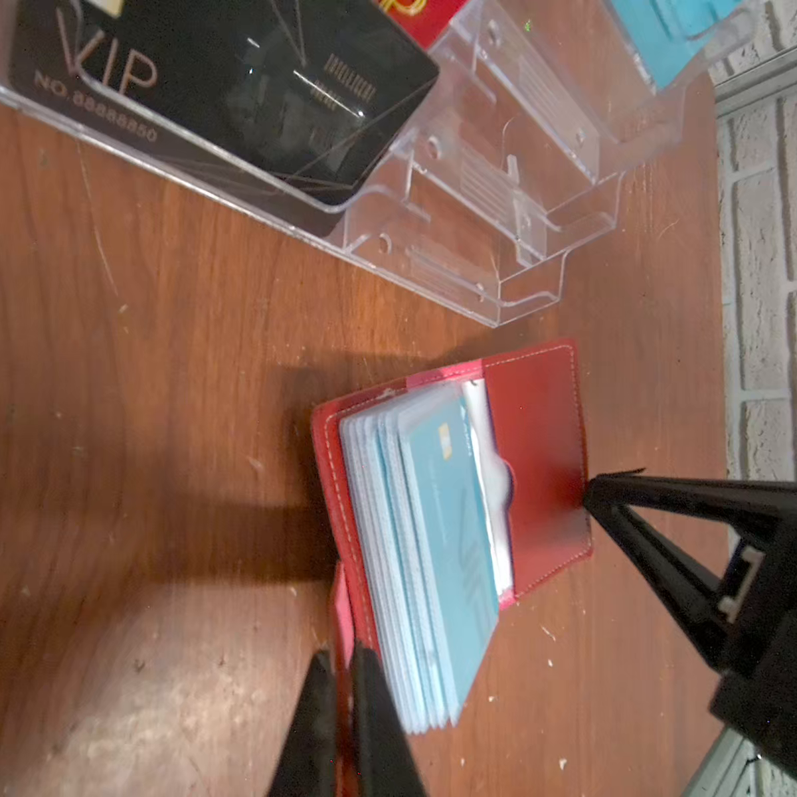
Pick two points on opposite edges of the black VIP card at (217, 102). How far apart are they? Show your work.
True span ~ 9.1 cm
Edges: (42, 102), (420, 102)
Span in pixels = 420 - 42 = 378 px
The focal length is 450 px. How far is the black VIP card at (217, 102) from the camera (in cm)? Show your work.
Distance = focal length * true span / span in pixels = 450 * 9.1 / 378 = 10.8 cm
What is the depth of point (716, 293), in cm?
53.6
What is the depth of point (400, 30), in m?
0.106
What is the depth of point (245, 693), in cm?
12.8
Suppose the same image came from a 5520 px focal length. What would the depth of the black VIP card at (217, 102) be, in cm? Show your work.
Distance = focal length * true span / span in pixels = 5520 * 9.1 / 378 = 132.9 cm
